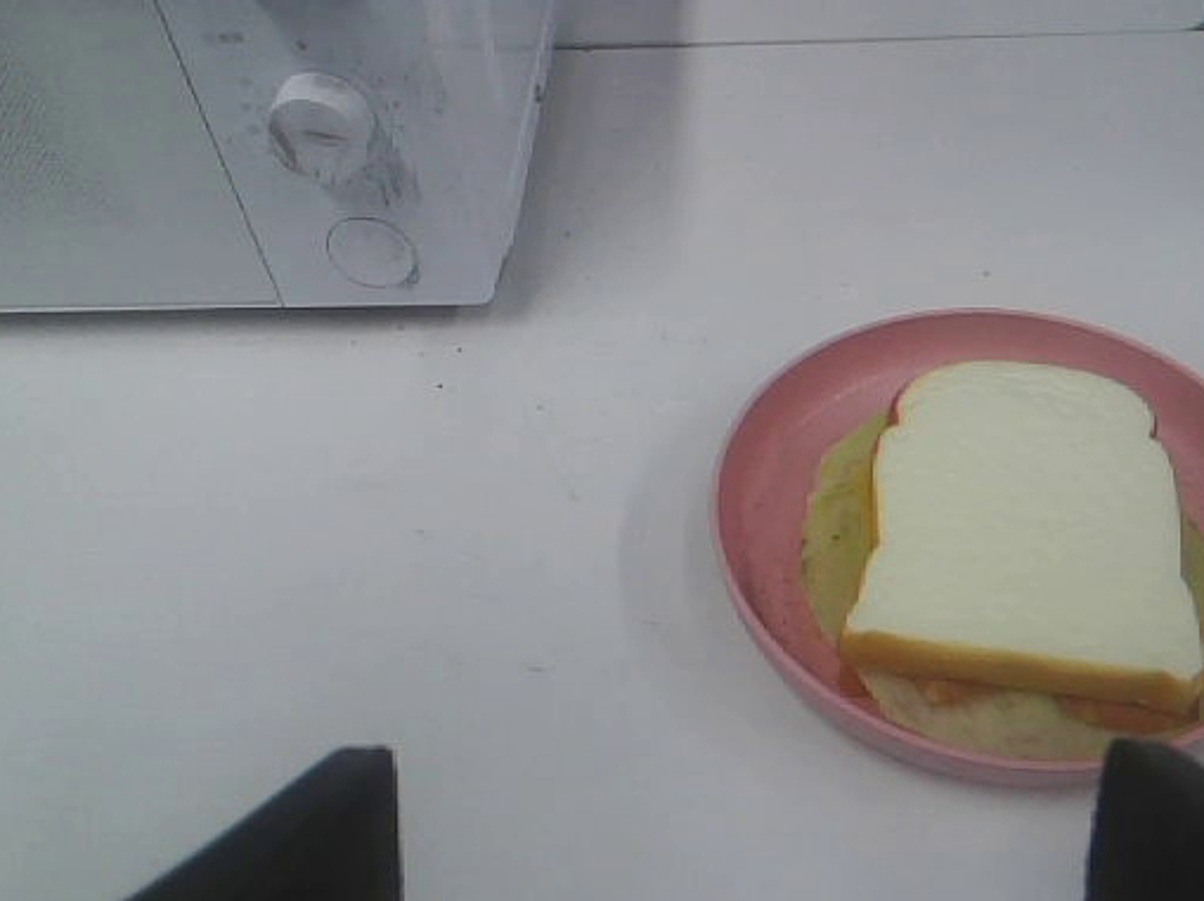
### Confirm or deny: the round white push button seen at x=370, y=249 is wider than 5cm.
No.

